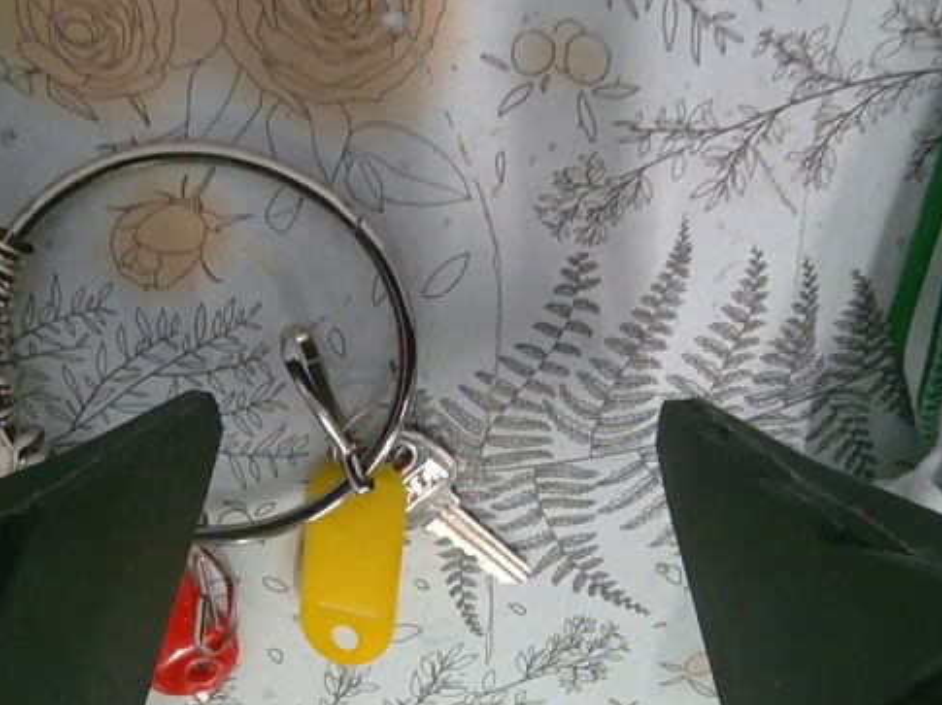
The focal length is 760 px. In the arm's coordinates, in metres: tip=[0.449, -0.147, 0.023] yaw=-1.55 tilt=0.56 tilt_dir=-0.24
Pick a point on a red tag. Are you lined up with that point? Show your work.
Red tag: pixel (193, 636)
Where the gripper would land: (425, 384)
Gap right in the image ≈ -0.054 m
Gap up in the image ≈ -0.058 m
Image right, in the arm's axes = (cos(yaw), sin(yaw)) = (cos(-1.55), sin(-1.55)) = (0.021, -1.000)
Image up, in the arm's axes = (-sin(yaw), cos(yaw)) = (1.000, 0.021)
Move = gap right × image right + gap up × image up = -0.054 × (0.021, -1.000) + (-0.058) × (1.000, 0.021) = (-0.059, 0.053) m
New position = tip + move = (0.449, -0.147) + (-0.059, 0.053) = (0.390, -0.094) m
Distance to move = √((-0.059)² + 0.053²) = 0.079 m
Lined up (within 0.02 m)? 0.079 ≥ 0.02, so no
